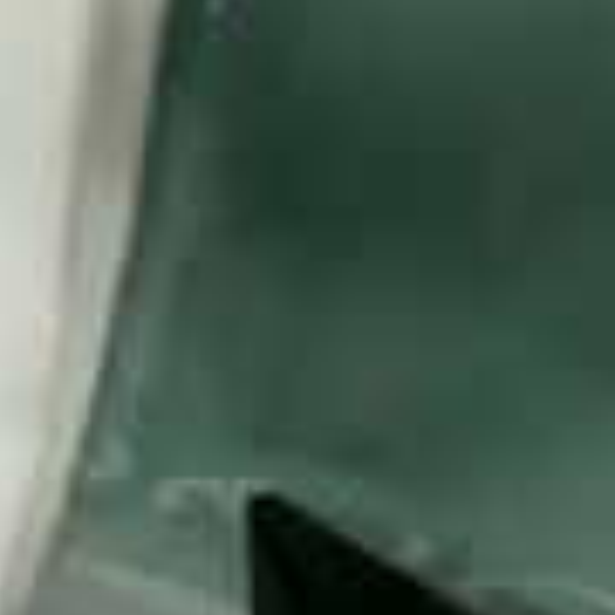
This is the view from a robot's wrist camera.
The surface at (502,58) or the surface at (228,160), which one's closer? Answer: surface at (502,58)
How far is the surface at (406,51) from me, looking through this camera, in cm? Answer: 13.6
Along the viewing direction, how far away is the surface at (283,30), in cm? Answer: 14.0
